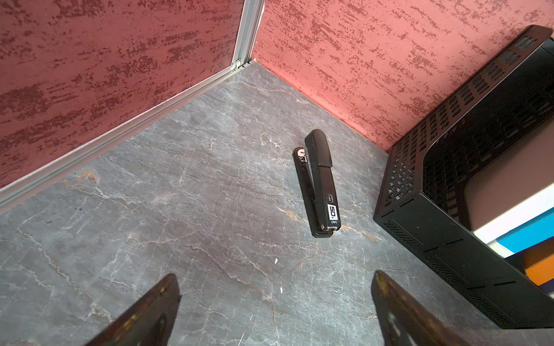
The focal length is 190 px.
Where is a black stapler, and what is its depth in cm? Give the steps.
Pixel: (318, 182)
Edges: (307, 135), (328, 237)
Size in the image = √((328 − 307)² + (237 − 135)²) = 104 px
True size ≈ 14.6 cm
Depth = focal length × true size / size in the image = 190 × 14.6 / 104 = 26.7 cm
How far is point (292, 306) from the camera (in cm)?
21.3
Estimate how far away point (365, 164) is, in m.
0.416
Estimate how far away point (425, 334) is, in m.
0.062
